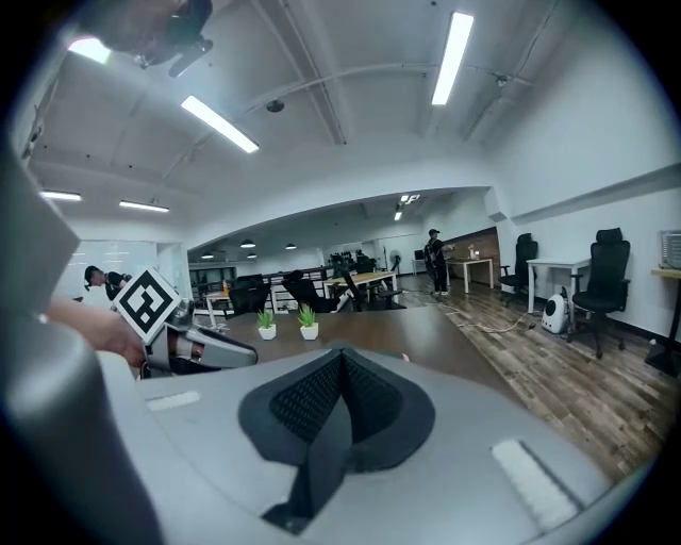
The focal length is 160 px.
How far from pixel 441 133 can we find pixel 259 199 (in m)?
3.842

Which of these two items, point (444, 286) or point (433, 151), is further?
point (444, 286)

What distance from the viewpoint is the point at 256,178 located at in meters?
2.956

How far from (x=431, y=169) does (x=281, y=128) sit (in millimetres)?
2685

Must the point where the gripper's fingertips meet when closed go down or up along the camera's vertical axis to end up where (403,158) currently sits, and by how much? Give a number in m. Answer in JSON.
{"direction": "up", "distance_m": 1.999}

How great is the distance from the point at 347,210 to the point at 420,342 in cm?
471.3

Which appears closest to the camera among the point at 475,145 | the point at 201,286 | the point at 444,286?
the point at 475,145

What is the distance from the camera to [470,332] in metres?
1.559

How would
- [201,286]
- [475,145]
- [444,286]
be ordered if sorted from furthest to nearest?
[201,286], [444,286], [475,145]

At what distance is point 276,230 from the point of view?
4776mm

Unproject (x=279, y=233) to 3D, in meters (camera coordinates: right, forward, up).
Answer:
(-2.076, 4.805, 1.095)

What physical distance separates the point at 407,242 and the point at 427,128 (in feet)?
10.330

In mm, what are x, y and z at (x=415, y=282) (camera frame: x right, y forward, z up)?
(2199, 4753, -449)

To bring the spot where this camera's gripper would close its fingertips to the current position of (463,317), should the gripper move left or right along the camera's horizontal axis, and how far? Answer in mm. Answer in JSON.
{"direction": "right", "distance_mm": 1734}

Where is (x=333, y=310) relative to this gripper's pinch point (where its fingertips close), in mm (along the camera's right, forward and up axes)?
(-153, 2103, -540)

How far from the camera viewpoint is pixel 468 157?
2.120 metres

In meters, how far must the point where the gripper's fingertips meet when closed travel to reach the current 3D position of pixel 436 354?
0.380

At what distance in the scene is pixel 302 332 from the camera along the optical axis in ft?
1.769

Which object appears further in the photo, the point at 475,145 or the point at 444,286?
the point at 444,286

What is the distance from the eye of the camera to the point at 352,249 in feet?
15.782

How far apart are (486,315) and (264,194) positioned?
4500 mm

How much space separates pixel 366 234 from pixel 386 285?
5.345ft

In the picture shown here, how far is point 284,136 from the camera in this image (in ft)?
7.697

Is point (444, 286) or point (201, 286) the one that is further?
point (201, 286)

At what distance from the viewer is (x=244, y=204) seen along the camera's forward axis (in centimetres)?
309.4

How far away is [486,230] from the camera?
8.993 feet

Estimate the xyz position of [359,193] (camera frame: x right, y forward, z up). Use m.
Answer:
(0.247, 2.645, 1.311)
